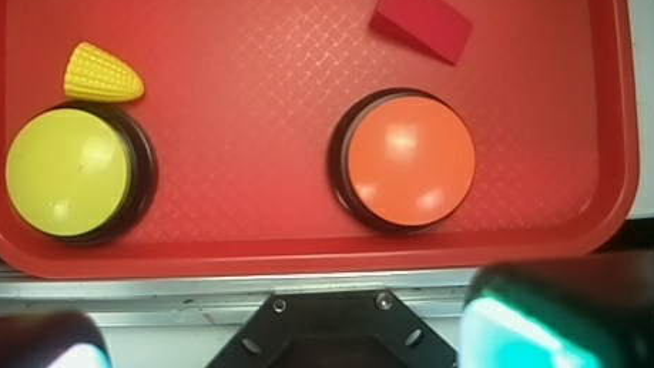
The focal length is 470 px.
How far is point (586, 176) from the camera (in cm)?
30.3
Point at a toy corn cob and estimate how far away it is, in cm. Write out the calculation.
Pixel: (101, 76)
Endpoints: (66, 69), (139, 78)
Apparent size = √((139 - 66)² + (78 - 69)²) = 74 px
Physical size ≈ 4.2 cm
Distance = focal length × physical size / apparent size = 470 × 4.2 / 74 = 26.7 cm
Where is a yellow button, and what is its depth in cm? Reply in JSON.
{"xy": [73, 171], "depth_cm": 25.8}
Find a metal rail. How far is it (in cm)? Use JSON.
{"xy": [288, 283], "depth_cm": 29.1}
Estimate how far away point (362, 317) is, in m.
0.273
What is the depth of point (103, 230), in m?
0.268
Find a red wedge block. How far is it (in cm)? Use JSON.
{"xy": [422, 14], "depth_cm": 28.8}
